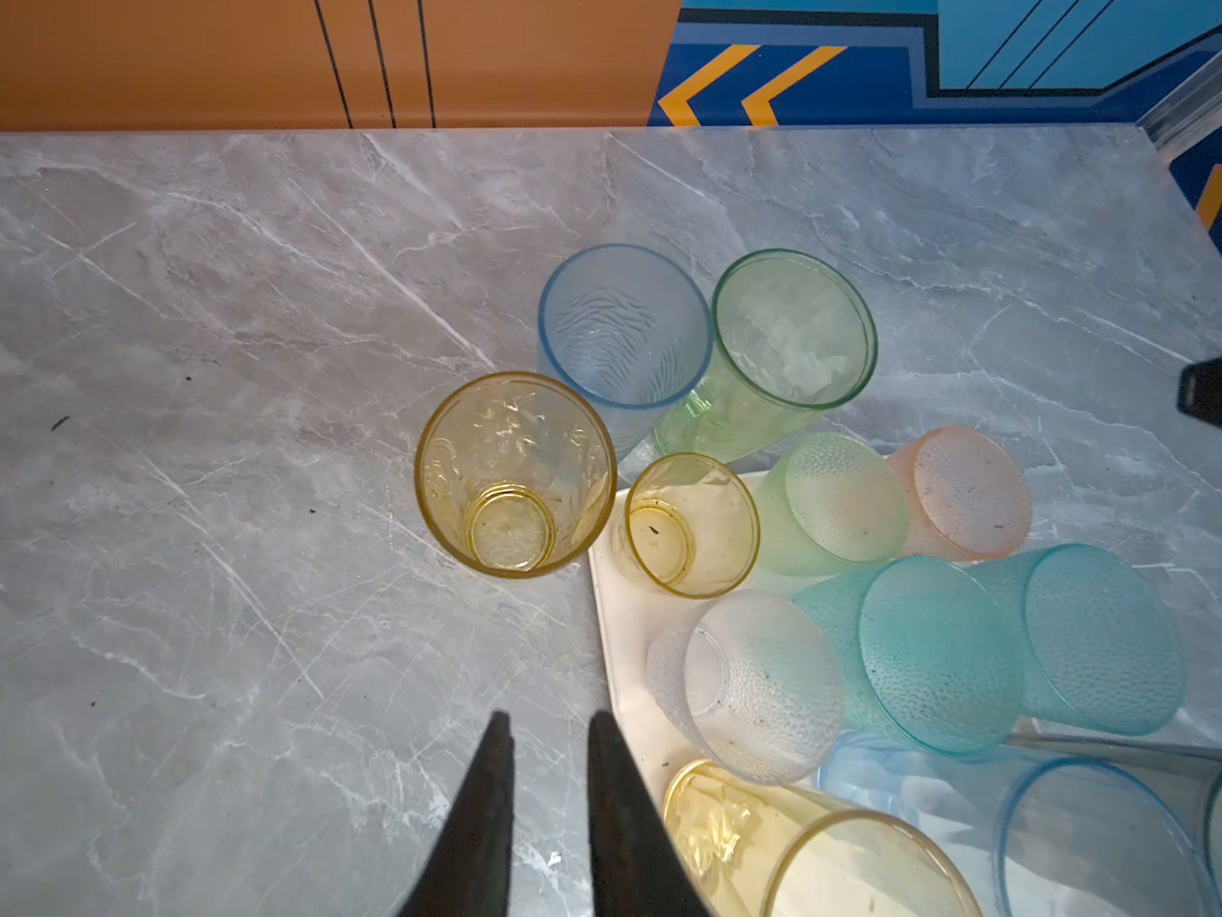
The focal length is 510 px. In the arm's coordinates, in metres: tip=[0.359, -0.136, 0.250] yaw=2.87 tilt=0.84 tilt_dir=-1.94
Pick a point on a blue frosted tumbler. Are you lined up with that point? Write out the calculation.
Blue frosted tumbler: at (1103, 647)
Where the gripper would land if lowered vertically: (504, 688)
Gap right in the picture ≈ 0.273 m
Gap up in the picture ≈ 0.018 m
Picture right, in the arm's axes = (cos(yaw), sin(yaw)) = (cos(2.87), sin(2.87)) = (-0.963, 0.268)
Picture up, in the arm's axes = (-sin(yaw), cos(yaw)) = (-0.268, -0.963)
Move = gap right × picture right + gap up × picture up = 0.273 × (-0.963, 0.268) + 0.018 × (-0.268, -0.963) = (-0.268, 0.056) m
Goal = tip + move = (0.359, -0.136) + (-0.268, 0.056) = (0.091, -0.080) m
Distance to move = √((-0.268)² + 0.056²) = 0.274 m
Lined up (within 0.02 m)? 0.274 ≥ 0.02, so no
